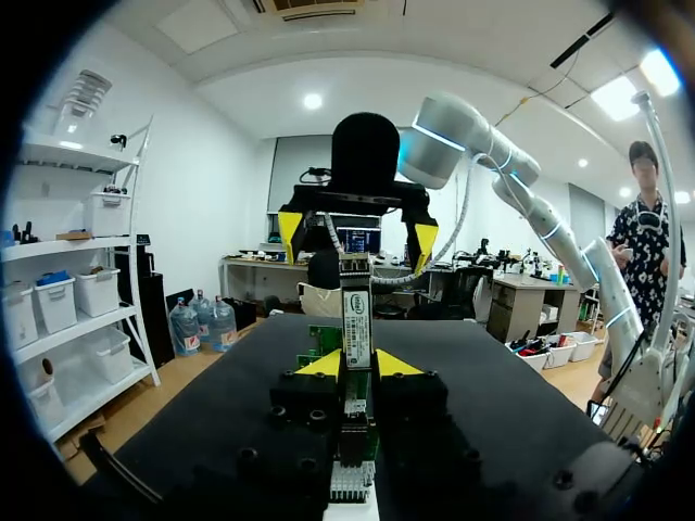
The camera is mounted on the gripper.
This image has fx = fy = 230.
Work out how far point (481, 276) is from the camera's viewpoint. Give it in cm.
That's 193.9 cm.

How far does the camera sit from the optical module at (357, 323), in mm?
Depth: 112 mm.

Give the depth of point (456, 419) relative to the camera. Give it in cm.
Approximately 26.3 cm.

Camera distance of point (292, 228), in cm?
Somewhere near 16.5 cm.

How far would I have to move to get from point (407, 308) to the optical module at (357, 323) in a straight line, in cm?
I get 259.3 cm.

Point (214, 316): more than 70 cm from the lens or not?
Yes.

